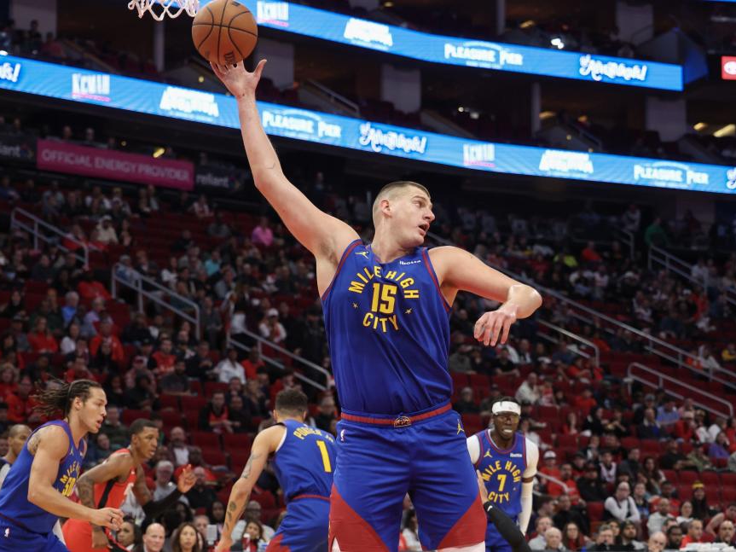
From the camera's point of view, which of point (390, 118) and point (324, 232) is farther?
point (390, 118)

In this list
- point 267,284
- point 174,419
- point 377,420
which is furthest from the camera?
point 267,284

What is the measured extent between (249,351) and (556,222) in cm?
1543

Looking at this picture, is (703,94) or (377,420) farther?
(703,94)

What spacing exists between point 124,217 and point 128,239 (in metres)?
1.07

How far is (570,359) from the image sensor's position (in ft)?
74.2

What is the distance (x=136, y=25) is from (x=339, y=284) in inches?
1008

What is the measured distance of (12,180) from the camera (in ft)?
76.0

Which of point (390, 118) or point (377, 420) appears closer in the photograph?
point (377, 420)

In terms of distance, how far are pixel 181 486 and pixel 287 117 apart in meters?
19.2

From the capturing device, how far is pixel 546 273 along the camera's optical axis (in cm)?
2771

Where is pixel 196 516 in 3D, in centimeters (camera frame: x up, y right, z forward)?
(-268, -191, 1255)

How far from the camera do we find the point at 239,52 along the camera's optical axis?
5500mm

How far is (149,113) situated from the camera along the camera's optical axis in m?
24.2

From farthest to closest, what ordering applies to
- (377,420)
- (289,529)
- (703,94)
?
(703,94)
(289,529)
(377,420)

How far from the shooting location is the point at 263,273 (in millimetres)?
21817

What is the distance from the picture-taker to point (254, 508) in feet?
42.3

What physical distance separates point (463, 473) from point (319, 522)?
124 inches

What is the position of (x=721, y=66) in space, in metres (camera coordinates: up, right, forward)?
(6.00, 10.10, 32.28)

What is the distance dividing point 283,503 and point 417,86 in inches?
762

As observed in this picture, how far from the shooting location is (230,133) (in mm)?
26154

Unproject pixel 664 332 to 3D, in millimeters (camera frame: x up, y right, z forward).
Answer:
(-1327, 6994, 26587)

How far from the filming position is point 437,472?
4.62 meters
